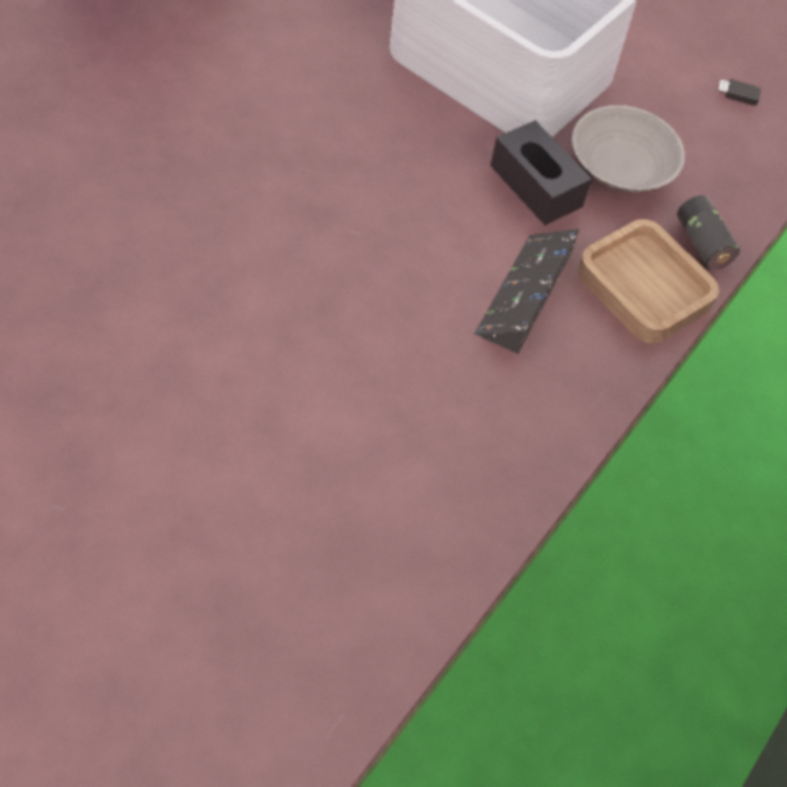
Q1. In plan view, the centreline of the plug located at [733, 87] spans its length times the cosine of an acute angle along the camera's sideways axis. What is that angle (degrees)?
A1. 17°

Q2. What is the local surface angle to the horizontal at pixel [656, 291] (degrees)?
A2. 0°

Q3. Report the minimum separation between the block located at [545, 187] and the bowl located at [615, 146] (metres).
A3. 0.013 m

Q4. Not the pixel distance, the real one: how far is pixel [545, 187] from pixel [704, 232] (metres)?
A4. 0.146 m

